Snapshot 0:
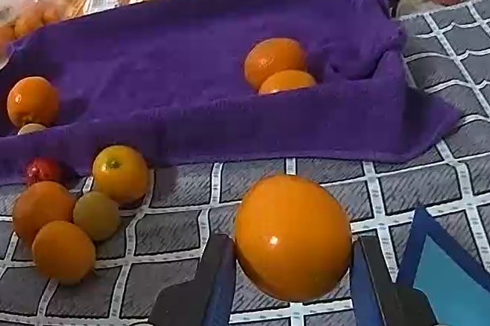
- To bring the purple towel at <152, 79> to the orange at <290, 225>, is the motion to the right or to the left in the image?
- Right
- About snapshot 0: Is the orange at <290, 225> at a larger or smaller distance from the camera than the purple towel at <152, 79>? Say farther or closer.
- Closer
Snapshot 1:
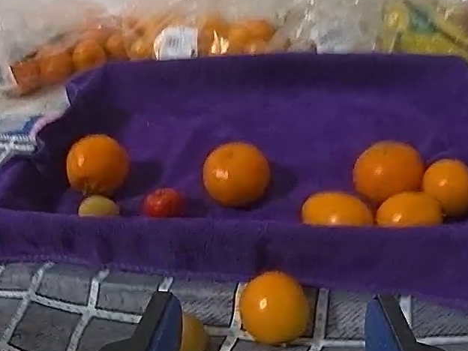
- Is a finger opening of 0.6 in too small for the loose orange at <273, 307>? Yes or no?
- Yes
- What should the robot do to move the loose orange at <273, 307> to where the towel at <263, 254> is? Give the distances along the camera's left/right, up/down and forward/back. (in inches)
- 0.2 in left / 0.8 in up / 1.1 in forward
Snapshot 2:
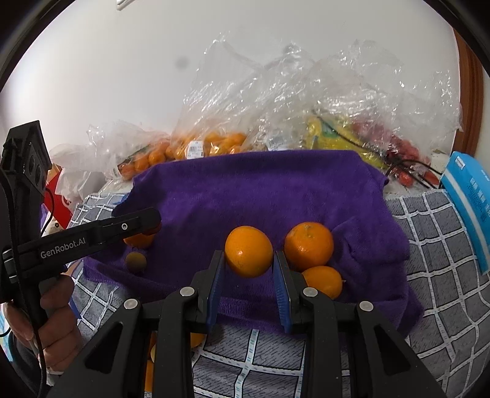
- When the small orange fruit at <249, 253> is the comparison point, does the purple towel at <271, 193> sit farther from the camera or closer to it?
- Farther
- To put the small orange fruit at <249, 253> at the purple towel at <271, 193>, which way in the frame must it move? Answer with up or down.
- Up
